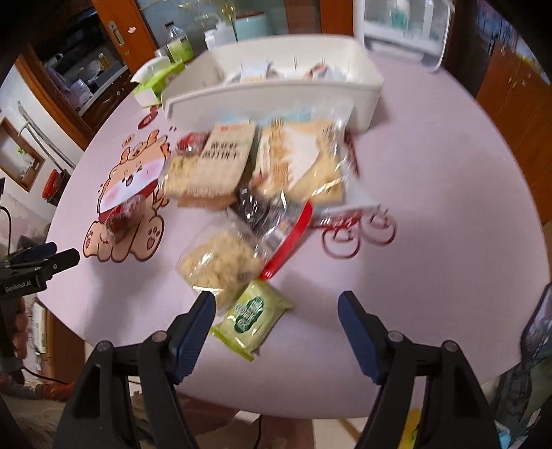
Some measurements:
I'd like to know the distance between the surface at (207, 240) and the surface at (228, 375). 13.3 cm.
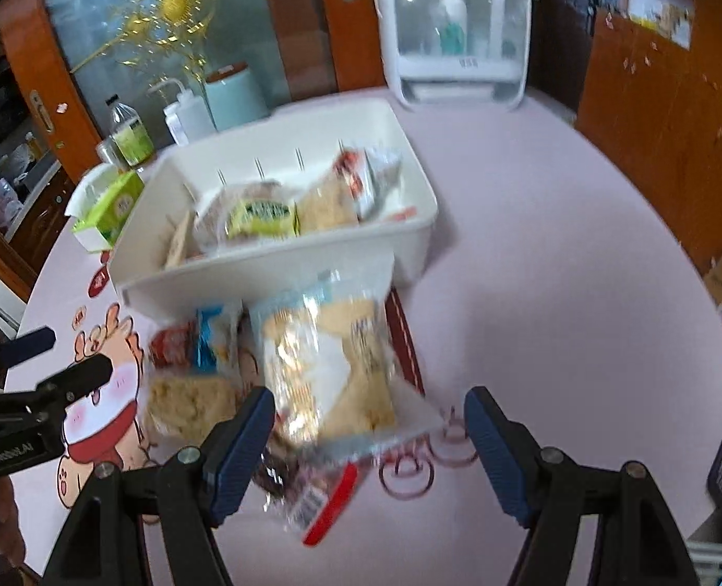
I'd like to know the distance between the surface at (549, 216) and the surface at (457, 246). 13.5 cm.
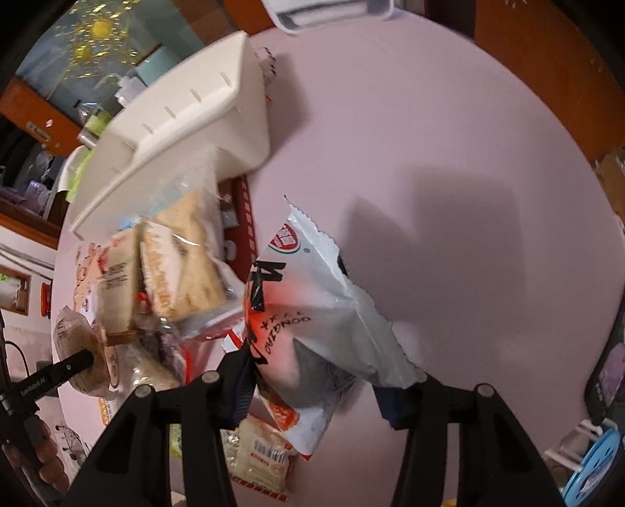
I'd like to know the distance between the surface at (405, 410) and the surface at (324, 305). 4.6 cm.
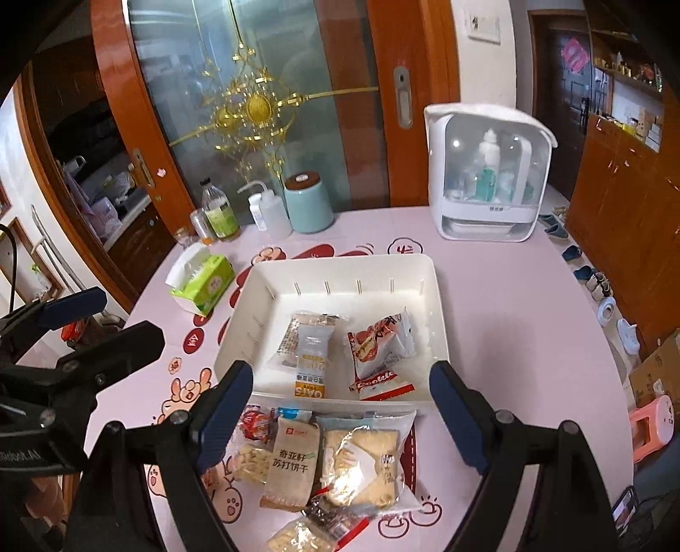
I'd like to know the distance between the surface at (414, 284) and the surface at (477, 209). 21.2 cm.
